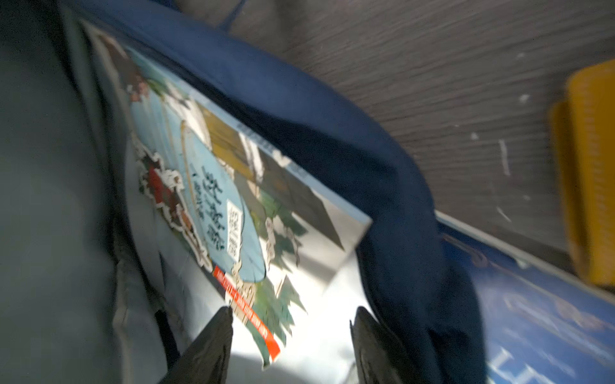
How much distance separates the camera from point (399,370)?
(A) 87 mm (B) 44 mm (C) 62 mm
(C) 62 mm
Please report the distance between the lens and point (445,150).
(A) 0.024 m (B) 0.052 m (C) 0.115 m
(C) 0.115 m
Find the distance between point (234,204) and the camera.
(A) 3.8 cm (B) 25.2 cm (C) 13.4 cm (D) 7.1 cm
(C) 13.4 cm
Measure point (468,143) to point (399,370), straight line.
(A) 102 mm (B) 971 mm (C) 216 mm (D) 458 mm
(A) 102 mm
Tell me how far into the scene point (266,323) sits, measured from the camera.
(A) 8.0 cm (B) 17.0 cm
(B) 17.0 cm
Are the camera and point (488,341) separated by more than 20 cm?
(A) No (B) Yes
(A) No
